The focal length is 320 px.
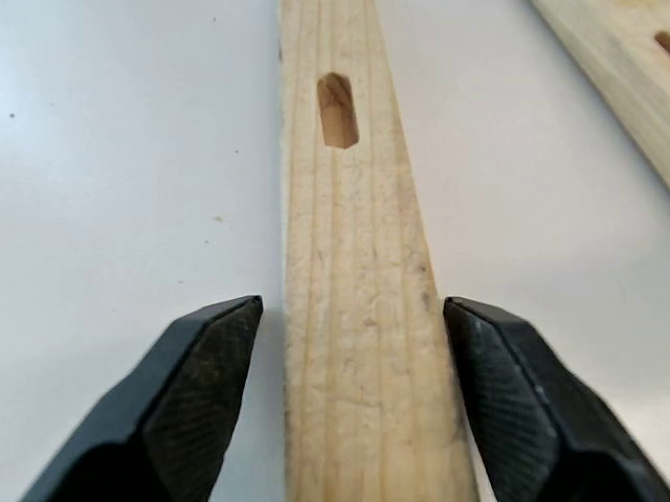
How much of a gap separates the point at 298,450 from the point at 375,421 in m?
0.018

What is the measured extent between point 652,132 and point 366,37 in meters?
0.108

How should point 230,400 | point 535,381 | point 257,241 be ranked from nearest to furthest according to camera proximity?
point 535,381 → point 230,400 → point 257,241

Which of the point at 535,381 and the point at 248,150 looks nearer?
the point at 535,381

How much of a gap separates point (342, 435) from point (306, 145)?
0.081 meters

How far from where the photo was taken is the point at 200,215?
0.108 metres

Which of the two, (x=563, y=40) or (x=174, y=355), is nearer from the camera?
(x=174, y=355)

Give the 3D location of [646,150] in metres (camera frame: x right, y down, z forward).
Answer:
(0.112, -0.046, 0.116)

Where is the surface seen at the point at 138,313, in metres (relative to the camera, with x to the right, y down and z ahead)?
(-0.063, 0.012, 0.097)

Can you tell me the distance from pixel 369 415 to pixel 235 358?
0.036 metres

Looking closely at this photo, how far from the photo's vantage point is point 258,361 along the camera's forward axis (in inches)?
3.86

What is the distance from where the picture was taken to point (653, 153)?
0.114 metres

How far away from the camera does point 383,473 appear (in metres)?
0.067

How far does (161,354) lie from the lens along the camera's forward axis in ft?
0.201

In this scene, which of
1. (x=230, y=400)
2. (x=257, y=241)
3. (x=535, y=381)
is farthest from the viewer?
(x=257, y=241)

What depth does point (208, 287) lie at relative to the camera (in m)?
0.101

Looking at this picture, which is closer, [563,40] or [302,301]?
[302,301]

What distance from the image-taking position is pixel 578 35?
13.0 centimetres

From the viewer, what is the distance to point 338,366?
0.076 meters

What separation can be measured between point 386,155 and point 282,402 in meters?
0.081

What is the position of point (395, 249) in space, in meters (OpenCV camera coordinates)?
(0.014, -0.007, 0.086)

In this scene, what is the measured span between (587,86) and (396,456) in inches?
6.45

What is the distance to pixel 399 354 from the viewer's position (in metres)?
0.076
